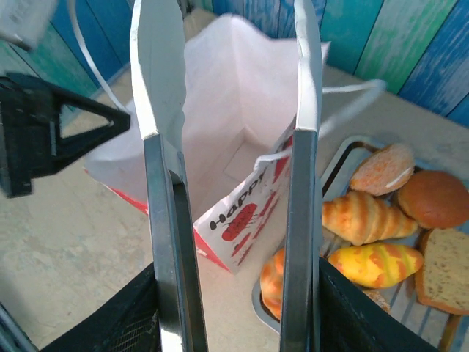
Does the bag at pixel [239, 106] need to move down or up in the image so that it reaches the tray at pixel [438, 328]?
down
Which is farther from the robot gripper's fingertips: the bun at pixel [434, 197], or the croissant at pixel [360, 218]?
the bun
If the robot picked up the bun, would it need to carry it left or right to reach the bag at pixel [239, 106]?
left
